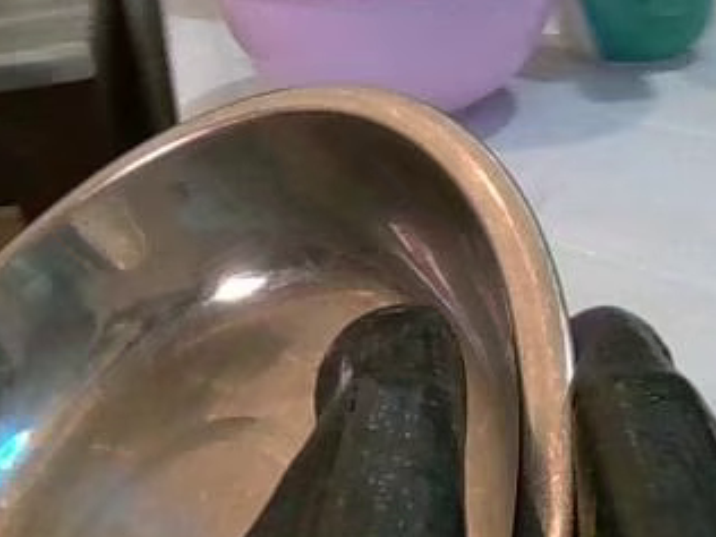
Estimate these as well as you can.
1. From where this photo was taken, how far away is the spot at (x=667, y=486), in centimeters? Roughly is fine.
6 cm
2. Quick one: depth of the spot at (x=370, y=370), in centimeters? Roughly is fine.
8 cm
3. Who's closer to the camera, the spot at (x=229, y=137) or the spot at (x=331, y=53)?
the spot at (x=229, y=137)
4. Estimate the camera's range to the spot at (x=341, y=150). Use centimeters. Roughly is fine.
14 cm
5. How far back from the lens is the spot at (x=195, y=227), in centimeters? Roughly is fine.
18 cm
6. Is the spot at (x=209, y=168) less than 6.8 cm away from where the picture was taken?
nope
